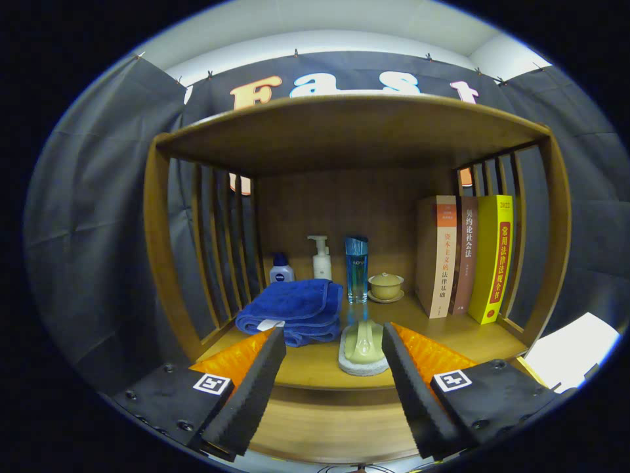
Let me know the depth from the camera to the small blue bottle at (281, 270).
21.7 inches
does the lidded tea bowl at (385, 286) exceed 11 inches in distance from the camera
Yes
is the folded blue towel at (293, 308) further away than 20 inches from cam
No
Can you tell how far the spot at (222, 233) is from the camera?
16.9 inches
